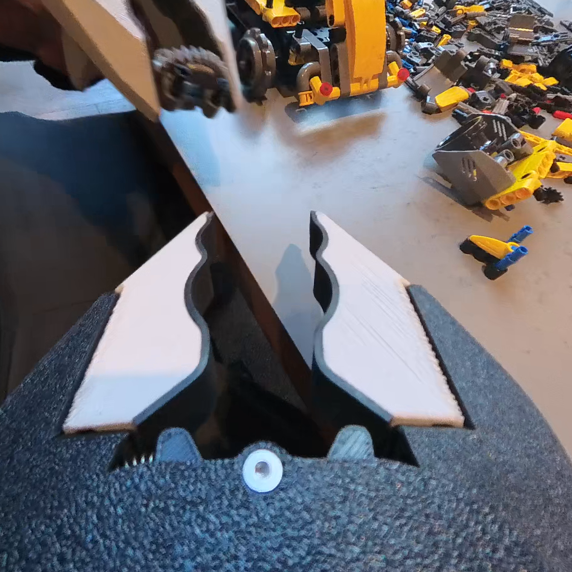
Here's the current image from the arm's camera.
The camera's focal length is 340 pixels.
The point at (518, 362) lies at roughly 0.169 meters from the camera.
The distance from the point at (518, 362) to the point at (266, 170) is 0.160 meters.
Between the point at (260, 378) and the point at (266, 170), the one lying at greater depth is the point at (266, 170).
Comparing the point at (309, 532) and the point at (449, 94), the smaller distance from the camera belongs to the point at (309, 532).
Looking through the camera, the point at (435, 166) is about 0.227 meters away.
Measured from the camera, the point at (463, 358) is 0.079 meters away.
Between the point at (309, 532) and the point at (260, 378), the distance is 0.111 meters.
